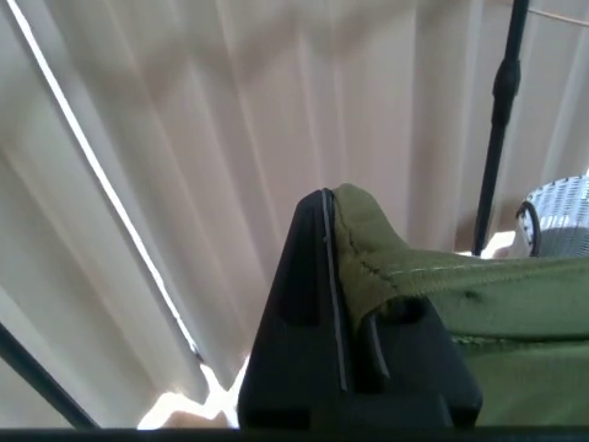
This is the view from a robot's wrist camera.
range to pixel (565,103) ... 1.056 metres
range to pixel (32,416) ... 0.896 metres
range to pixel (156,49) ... 0.612 metres
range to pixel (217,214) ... 0.803 metres
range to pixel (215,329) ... 0.965 metres
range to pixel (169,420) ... 1.035 metres
